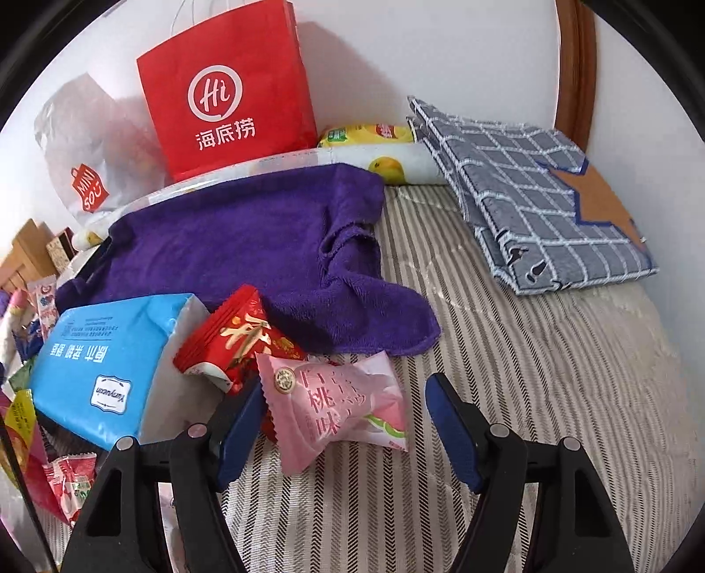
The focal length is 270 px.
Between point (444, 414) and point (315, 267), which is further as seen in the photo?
point (315, 267)

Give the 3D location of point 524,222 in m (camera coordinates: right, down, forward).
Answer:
(0.136, -0.064, 0.170)

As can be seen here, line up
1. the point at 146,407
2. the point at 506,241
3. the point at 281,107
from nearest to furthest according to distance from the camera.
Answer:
the point at 146,407 → the point at 506,241 → the point at 281,107

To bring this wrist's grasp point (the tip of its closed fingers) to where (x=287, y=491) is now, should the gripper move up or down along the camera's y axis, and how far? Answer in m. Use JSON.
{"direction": "down", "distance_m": 0.049}

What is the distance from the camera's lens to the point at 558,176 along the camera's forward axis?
0.230m

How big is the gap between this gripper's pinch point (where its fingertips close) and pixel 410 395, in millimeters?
32

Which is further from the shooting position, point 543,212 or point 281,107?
point 281,107

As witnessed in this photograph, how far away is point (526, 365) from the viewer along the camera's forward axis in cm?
13.1

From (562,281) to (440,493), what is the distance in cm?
15.7

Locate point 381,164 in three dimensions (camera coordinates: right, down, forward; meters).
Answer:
(0.038, -0.157, 0.271)

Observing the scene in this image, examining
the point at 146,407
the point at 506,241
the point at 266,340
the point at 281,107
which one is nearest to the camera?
the point at 146,407

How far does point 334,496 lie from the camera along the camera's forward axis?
3.93 inches

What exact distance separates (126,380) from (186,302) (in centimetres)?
4.8

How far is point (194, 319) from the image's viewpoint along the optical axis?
11.6 cm

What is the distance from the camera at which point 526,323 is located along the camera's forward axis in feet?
0.495

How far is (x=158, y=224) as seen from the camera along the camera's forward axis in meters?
0.286

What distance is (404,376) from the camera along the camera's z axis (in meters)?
0.139

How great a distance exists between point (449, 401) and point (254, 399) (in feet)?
0.231

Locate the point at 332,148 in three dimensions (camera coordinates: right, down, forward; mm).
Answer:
(-18, -186, 281)

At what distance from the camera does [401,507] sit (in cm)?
9.4

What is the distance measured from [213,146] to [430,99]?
1.120 feet

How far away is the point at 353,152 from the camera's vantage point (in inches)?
10.82

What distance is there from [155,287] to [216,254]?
6.9cm

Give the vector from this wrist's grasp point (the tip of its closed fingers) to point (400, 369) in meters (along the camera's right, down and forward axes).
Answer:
(0.027, -0.002, 0.013)

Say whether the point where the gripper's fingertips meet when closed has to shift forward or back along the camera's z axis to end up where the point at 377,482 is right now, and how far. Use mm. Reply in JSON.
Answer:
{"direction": "back", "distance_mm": 26}

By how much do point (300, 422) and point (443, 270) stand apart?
0.149 meters
